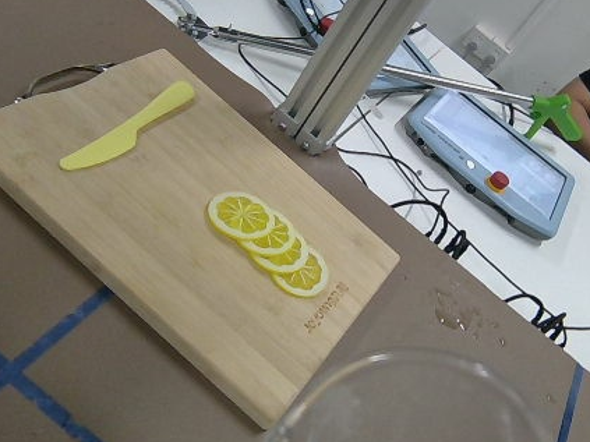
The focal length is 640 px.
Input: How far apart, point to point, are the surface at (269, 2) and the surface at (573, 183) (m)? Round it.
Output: About 0.62 meters
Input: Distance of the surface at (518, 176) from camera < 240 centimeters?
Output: Yes
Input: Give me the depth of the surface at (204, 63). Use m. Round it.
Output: About 0.72 meters
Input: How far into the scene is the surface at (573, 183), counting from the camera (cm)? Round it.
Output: About 112 centimeters
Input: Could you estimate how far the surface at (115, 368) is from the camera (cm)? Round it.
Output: About 47 centimeters
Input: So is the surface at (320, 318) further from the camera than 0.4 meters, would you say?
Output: Yes
